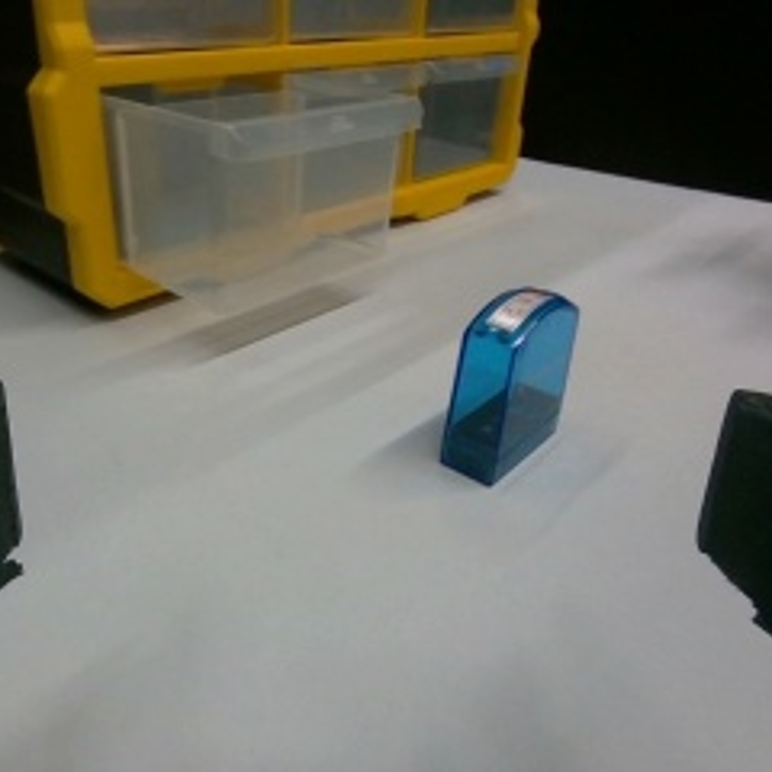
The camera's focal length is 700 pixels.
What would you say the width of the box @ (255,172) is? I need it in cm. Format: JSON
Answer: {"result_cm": 13.0}
